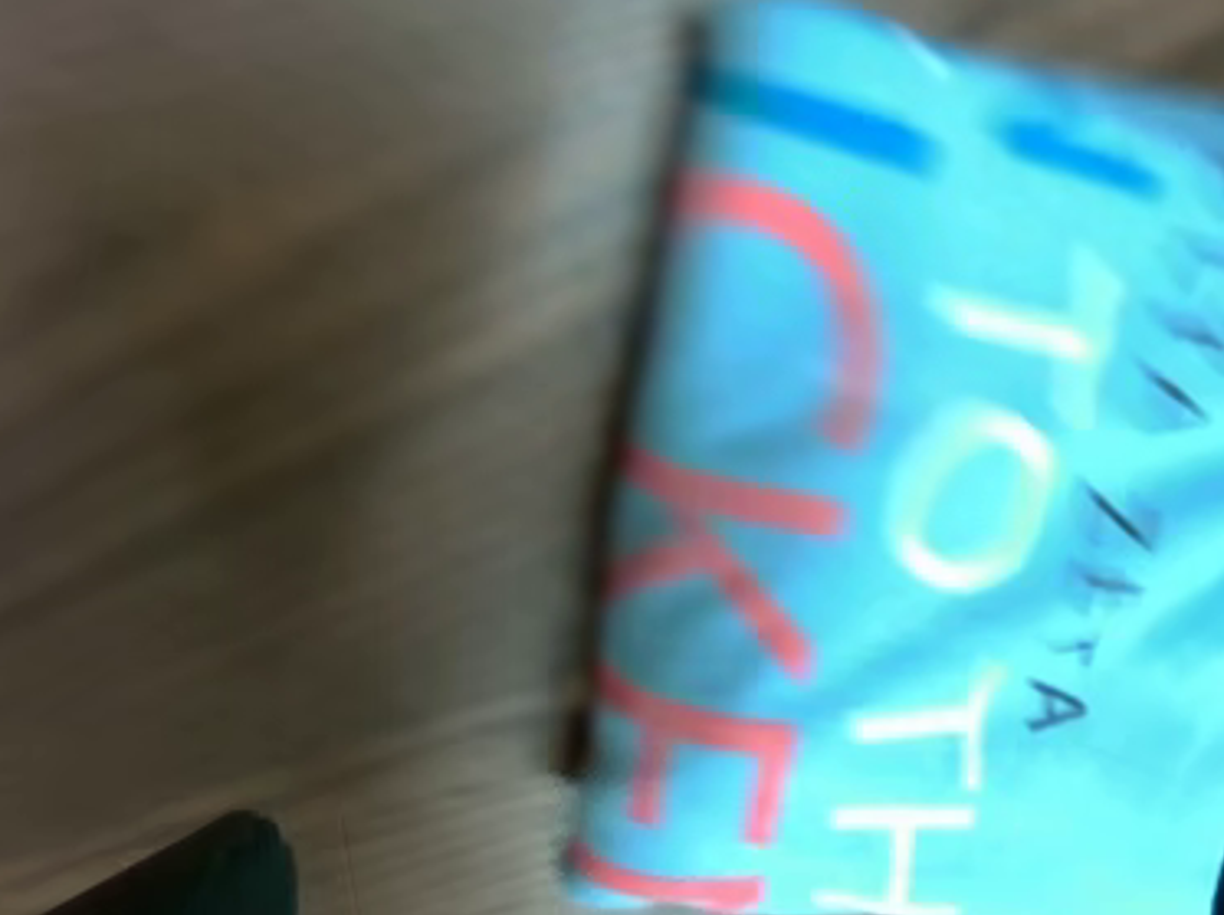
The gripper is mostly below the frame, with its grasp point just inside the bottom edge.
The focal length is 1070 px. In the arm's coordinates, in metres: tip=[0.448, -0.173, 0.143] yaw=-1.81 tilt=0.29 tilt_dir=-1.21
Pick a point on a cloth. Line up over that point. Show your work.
Cloth: at (1068, 464)
Where the gripper would land: (598, 457)
Gap right in the image ≈ 0.100 m
Gap up in the image ≈ -0.001 m
Image right, in the arm's axes = (cos(yaw), sin(yaw)) = (cos(-1.81), sin(-1.81)) = (-0.237, -0.972)
Image up, in the arm's axes = (-sin(yaw), cos(yaw)) = (0.972, -0.237)
Move = gap right × image right + gap up × image up = 0.100 × (-0.237, -0.972) + (-0.001) × (0.972, -0.237) = (-0.025, -0.097) m
Target = tip + move = (0.448, -0.173) + (-0.025, -0.097) = (0.423, -0.270) m
Distance to move = √((-0.025)² + (-0.097)²) = 0.100 m
Lined up before the move (within 0.02 m)? 0.100 ≥ 0.02, so no
